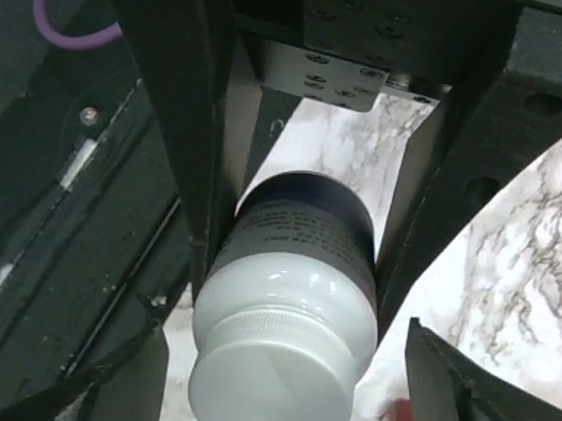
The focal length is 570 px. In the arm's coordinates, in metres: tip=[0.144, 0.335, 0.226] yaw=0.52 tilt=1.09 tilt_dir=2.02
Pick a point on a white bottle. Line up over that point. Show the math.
White bottle: at (286, 329)
Spot straight below the gripper: (284, 343)
Gap right in the picture ≈ -0.002 m
Gap up in the picture ≈ 0.001 m
Picture right, in the arm's axes = (cos(yaw), sin(yaw)) = (cos(0.52), sin(0.52)) = (0.868, 0.497)
Picture up, in the arm's axes = (-sin(yaw), cos(yaw)) = (-0.497, 0.868)
Move = gap right * picture right + gap up * picture up = -0.002 * (0.868, 0.497) + 0.001 * (-0.497, 0.868) = (-0.002, 0.000) m
New position = tip + move = (0.144, 0.335) + (-0.002, 0.000) = (0.142, 0.335) m
Length of the move = sqrt((-0.002)^2 + 0.000^2) = 0.002 m
Lined up before the move (within 0.02 m)? 0.002 < 0.02, so yes
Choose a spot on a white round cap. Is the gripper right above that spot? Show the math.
White round cap: at (272, 378)
Spot straight below the gripper: (284, 343)
Gap right in the picture ≈ -0.004 m
Gap up in the picture ≈ -0.009 m
Picture right, in the arm's axes = (cos(yaw), sin(yaw)) = (cos(0.52), sin(0.52)) = (0.868, 0.497)
Picture up, in the arm's axes = (-sin(yaw), cos(yaw)) = (-0.497, 0.868)
Move = gap right * picture right + gap up * picture up = -0.004 * (0.868, 0.497) + (-0.009) * (-0.497, 0.868) = (0.001, -0.010) m
New position = tip + move = (0.144, 0.335) + (0.001, -0.010) = (0.145, 0.325) m
Length of the move = sqrt(0.001^2 + (-0.010)^2) = 0.010 m
Lined up (within 0.02 m)? 0.010 < 0.02, so yes
